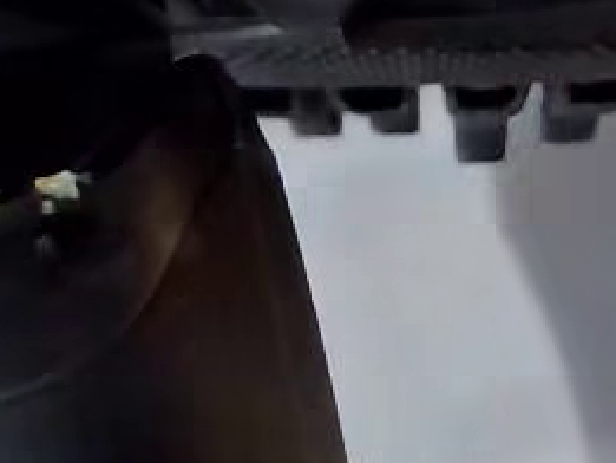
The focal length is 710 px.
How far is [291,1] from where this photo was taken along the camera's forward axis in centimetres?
6.4

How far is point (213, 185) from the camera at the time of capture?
0.228 feet

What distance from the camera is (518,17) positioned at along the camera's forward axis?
68 mm

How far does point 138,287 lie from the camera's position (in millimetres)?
63

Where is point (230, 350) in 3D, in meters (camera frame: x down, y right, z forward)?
(0.011, -0.007, 0.071)

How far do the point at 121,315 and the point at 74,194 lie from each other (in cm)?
1.1

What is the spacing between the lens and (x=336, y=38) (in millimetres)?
73

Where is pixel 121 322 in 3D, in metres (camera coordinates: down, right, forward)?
(0.008, -0.016, 0.062)

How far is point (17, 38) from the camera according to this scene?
2.60 inches

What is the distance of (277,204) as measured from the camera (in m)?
0.078

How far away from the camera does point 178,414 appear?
0.066 m

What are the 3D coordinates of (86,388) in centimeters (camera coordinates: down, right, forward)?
(1.3, -1.8, 6.1)

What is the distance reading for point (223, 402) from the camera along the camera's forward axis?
70 millimetres
